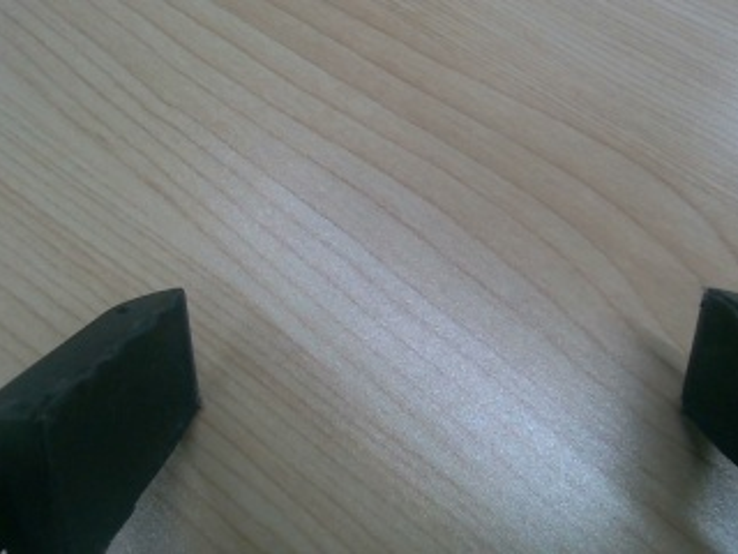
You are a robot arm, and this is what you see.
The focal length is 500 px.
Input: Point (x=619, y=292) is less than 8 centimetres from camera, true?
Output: Nope.
